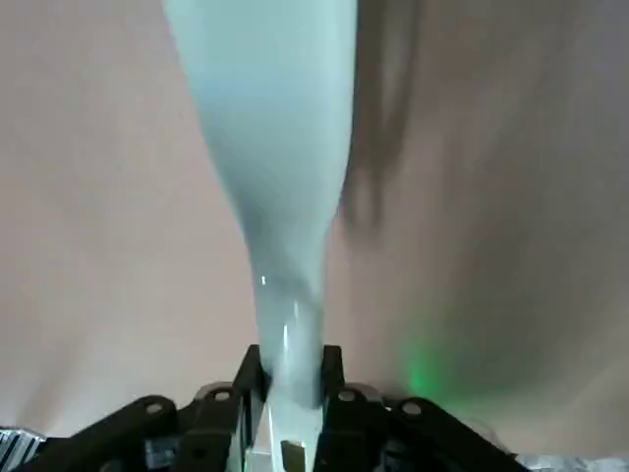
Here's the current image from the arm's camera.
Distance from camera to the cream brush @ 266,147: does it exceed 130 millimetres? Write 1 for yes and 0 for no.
0

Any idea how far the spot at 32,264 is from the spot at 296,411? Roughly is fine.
266 millimetres

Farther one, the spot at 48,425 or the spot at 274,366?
the spot at 48,425

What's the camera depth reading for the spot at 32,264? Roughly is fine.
292 millimetres

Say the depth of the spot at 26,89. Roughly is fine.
183 millimetres

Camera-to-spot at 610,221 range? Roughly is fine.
223 millimetres

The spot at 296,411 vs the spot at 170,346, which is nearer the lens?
the spot at 296,411

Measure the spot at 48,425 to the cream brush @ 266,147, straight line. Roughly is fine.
773 millimetres

